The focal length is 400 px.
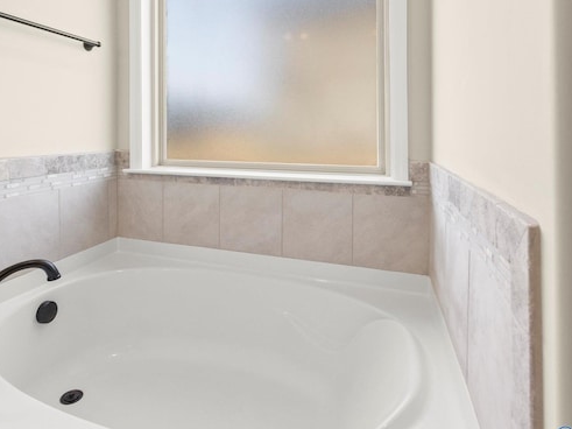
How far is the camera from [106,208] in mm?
1965

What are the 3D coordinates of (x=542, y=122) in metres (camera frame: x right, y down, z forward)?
(0.30, -0.11, 0.49)

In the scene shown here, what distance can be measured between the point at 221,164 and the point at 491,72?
149 cm

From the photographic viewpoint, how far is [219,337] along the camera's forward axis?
1751mm

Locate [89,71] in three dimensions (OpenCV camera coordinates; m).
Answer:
(-0.94, -0.68, 1.79)

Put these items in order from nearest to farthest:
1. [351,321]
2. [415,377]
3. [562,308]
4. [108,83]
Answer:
[562,308], [415,377], [351,321], [108,83]

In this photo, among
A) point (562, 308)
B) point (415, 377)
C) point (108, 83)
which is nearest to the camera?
point (562, 308)

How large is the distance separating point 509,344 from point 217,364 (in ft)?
4.37

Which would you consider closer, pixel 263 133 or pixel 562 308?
pixel 562 308

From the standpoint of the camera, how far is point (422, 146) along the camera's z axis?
5.31 ft

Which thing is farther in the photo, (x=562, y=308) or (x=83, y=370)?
(x=83, y=370)

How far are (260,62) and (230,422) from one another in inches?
62.5

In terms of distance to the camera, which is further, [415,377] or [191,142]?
[191,142]

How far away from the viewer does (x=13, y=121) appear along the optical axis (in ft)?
4.63

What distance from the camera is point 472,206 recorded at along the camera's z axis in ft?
2.80

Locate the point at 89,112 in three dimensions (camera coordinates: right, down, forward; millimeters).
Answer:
(-942, -487, 1805)

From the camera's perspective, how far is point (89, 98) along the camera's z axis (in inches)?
70.8

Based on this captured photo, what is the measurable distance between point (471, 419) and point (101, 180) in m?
1.78

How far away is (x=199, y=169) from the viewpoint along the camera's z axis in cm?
205

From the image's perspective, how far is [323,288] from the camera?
1649 millimetres

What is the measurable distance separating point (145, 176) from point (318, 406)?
4.35 feet

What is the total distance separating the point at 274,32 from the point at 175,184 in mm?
892

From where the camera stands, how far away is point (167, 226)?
1960 millimetres
